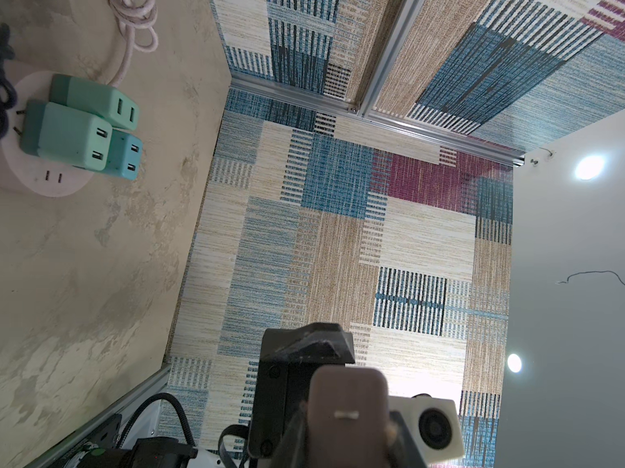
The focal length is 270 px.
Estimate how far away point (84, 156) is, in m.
0.221
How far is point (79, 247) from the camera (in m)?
0.329
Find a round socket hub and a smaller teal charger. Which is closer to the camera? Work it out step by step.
Round socket hub: at (42, 178), depth ≈ 23.5 cm
Smaller teal charger: at (124, 154), depth ≈ 26.5 cm
Comparison: 23.5 < 26.5
Closer: round socket hub
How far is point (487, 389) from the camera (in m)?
0.827
